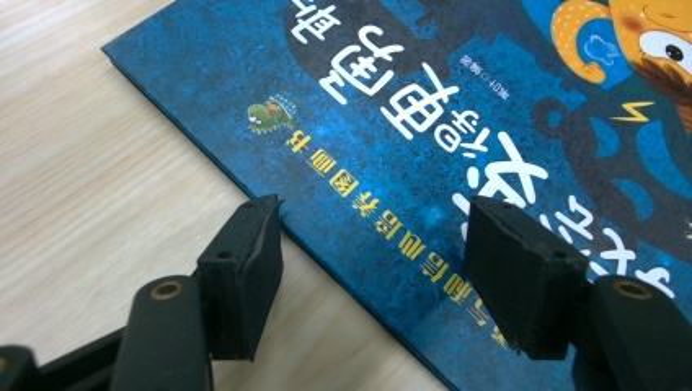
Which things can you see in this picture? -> An illustrated book on a pale wooden surface, with two black gripper fingers in front of it.
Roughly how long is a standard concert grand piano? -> A concert grand piano is about 2.7 metres long.
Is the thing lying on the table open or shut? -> It is shut.
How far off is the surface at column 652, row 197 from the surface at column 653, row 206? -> 0.3 cm.
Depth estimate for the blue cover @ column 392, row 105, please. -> 12.0 cm.
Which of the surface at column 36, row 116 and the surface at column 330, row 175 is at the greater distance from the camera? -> The surface at column 36, row 116.
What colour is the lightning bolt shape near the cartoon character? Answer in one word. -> Yellow
